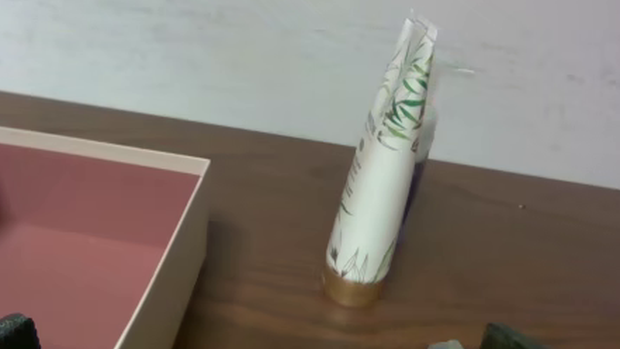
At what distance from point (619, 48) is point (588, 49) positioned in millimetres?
31

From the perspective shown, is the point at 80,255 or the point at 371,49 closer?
the point at 80,255

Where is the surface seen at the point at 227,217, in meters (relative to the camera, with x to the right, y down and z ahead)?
(-0.080, 0.041, 0.427)

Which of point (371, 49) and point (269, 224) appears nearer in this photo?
point (269, 224)

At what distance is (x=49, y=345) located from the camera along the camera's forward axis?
0.877ft

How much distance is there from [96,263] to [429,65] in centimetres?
27.9

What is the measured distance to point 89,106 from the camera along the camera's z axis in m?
0.60

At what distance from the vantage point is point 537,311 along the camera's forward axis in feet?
1.27

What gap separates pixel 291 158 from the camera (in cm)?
56.1

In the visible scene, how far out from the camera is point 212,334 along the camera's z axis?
303mm

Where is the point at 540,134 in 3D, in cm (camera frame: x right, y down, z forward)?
(28.4, -4.9, 60.8)

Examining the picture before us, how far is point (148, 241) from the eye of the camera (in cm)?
36.6

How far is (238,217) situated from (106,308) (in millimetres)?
157

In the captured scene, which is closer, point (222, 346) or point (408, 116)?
point (408, 116)

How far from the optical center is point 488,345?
3.69 inches

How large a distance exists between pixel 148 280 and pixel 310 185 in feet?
0.74

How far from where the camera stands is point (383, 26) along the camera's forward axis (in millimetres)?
558

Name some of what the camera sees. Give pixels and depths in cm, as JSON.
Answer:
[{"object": "tube", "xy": [380, 180], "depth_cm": 29.8}]
